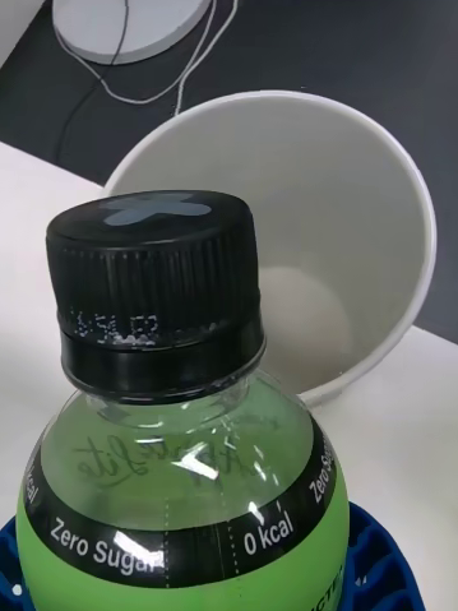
d_depth(the surface at (28, 125), the surface at (380, 305)): 1.25 m.
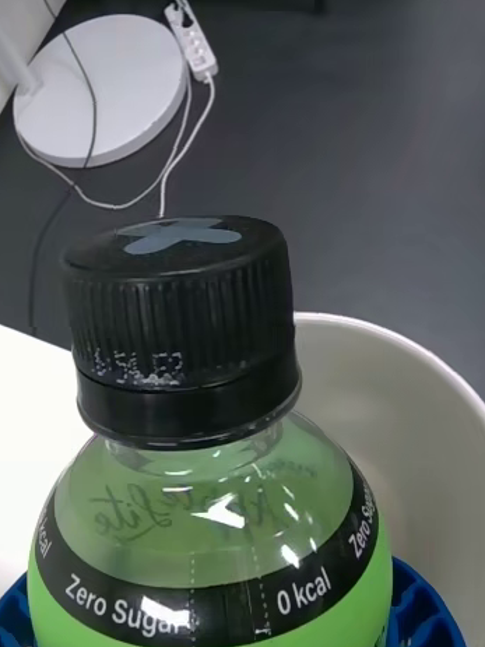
d_depth(the surface at (446, 34), the surface at (470, 433)): 1.32 m.
